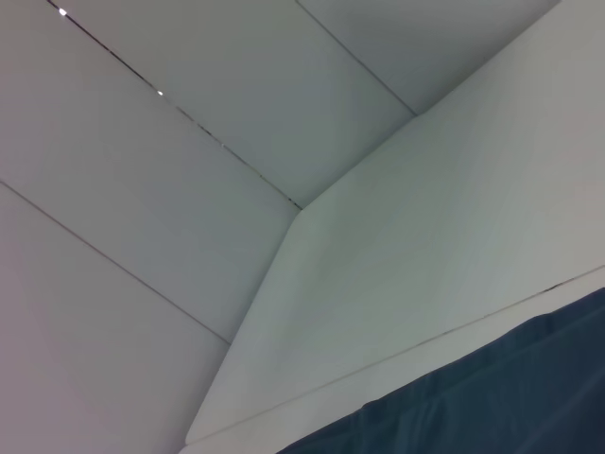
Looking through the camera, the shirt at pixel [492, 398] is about 42.3 centimetres away.
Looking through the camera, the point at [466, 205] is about 66.9 centimetres away.
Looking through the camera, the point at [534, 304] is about 45.5 centimetres away.
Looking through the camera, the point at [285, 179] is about 132.9 centimetres away.
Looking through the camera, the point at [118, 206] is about 111.2 centimetres away.
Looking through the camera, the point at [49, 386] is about 92.4 centimetres away.
